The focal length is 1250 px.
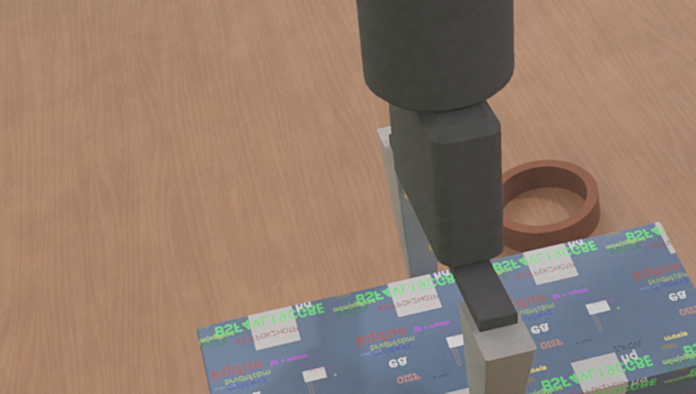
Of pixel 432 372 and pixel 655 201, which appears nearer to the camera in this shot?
pixel 432 372

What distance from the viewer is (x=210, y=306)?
106.7 centimetres

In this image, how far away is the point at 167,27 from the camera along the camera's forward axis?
144.4 centimetres

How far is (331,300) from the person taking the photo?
52.8 cm

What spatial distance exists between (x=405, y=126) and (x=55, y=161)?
884 millimetres

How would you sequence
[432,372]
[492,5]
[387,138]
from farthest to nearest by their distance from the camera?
[387,138], [432,372], [492,5]

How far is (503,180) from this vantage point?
1076 mm

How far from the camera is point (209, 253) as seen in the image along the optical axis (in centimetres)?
112.1

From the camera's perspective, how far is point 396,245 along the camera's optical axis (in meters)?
1.078

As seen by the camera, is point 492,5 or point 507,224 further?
point 507,224

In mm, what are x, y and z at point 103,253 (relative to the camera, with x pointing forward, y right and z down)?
(1152, -226, 52)

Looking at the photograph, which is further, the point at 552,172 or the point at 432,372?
the point at 552,172

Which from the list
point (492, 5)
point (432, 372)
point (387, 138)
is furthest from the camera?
point (387, 138)

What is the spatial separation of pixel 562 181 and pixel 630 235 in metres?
0.544

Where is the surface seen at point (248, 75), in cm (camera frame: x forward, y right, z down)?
(133.2, -10.6, -13.0)

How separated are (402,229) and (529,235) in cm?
49.6

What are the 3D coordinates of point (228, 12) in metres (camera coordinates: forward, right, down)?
(1.441, -0.138, -0.212)

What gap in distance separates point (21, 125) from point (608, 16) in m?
0.631

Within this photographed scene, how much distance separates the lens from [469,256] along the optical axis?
17.69 inches

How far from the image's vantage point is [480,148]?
0.422 meters

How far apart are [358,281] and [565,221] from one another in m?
0.180

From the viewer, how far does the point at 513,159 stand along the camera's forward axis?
113.3 cm

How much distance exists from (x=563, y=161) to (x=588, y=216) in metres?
0.072
